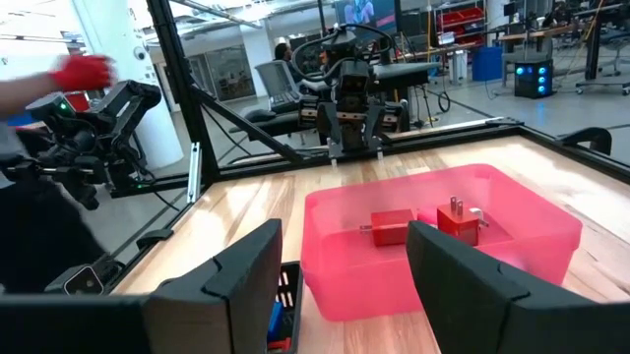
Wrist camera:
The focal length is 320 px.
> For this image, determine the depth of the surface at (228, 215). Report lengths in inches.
Approximately 23.9 in
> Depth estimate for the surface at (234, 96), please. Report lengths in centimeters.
Approximately 514.3 cm
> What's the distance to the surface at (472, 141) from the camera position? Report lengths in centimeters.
Approximately 75.3 cm
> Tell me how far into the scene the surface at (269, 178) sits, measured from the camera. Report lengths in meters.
Approximately 0.773 m
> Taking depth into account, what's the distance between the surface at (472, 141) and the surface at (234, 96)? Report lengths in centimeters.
Approximately 485.2 cm
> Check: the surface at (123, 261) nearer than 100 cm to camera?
Yes
